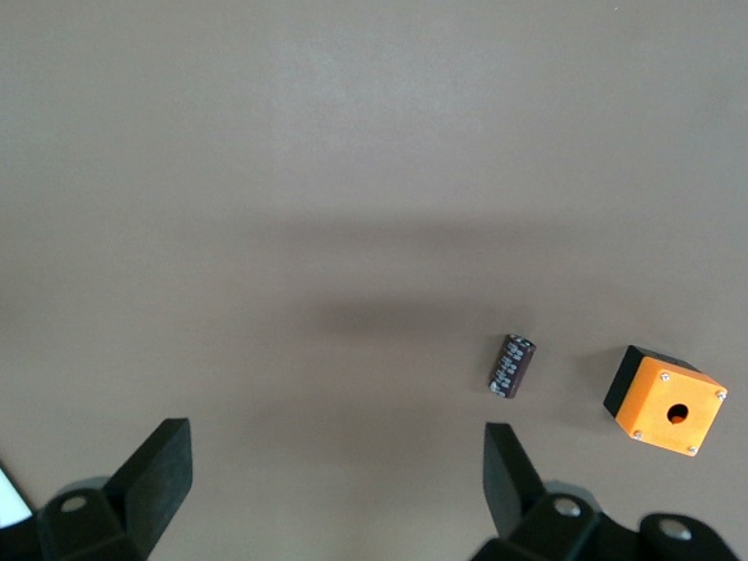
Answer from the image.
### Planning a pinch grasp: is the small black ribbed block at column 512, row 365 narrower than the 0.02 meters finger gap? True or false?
false

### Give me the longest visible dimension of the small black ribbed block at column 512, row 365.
I'd put the small black ribbed block at column 512, row 365 at 0.064 meters.

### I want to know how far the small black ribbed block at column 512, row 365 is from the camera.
0.514 meters.

